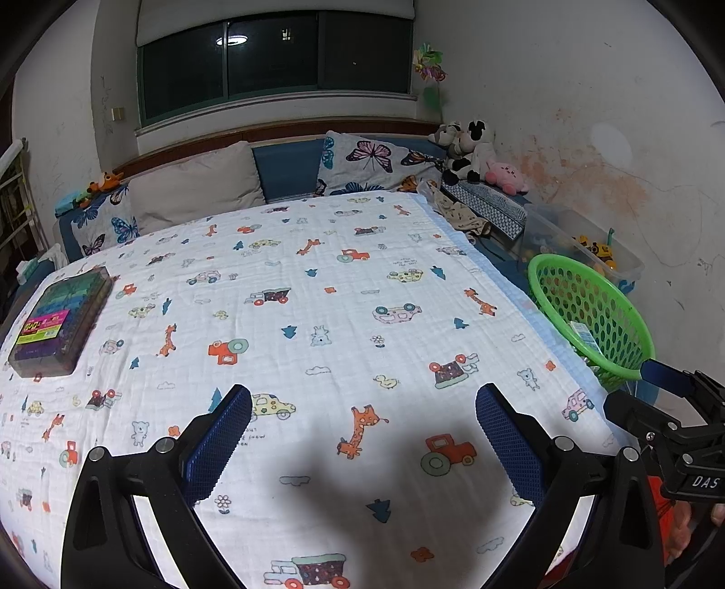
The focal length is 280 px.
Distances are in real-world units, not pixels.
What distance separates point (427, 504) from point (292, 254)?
351 millimetres

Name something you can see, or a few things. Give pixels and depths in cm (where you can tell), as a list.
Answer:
- white cartoon-print bed blanket [317, 317]: 29.5 cm
- dark multicoloured flat box [59, 317]

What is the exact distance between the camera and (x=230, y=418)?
87 mm

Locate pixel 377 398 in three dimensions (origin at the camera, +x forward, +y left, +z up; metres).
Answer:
(0.224, -0.013, -0.076)

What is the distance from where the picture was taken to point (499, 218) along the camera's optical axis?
3.331ft

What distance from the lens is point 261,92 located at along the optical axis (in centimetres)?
142.3

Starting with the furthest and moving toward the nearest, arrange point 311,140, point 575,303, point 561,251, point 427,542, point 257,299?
point 311,140, point 561,251, point 575,303, point 257,299, point 427,542

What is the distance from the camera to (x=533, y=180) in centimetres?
100.3

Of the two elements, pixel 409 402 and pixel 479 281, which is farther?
pixel 479 281

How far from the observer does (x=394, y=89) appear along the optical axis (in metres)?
1.66

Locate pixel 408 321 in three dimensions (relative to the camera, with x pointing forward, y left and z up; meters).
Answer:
(0.295, -0.049, -0.015)

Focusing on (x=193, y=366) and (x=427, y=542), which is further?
(x=193, y=366)

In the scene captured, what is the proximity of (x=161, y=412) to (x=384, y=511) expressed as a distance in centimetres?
20.9

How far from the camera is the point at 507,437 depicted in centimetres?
7.8

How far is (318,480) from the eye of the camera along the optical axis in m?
0.17

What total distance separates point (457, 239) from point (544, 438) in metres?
0.42

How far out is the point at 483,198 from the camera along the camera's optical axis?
43.34 inches

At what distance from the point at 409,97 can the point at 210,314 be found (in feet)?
7.06
